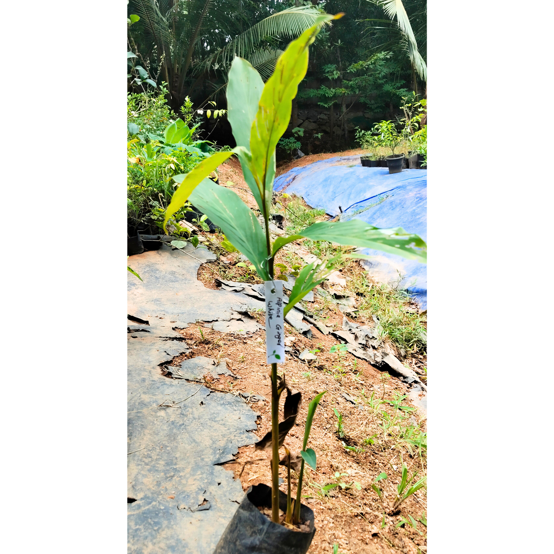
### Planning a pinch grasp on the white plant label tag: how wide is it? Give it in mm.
I'd say 22 millimeters.

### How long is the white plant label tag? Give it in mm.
Roughly 102 millimeters at its longest.

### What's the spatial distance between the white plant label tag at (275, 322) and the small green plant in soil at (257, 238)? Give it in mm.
Around 108 millimeters, point to point.

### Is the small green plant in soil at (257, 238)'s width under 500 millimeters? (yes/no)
yes

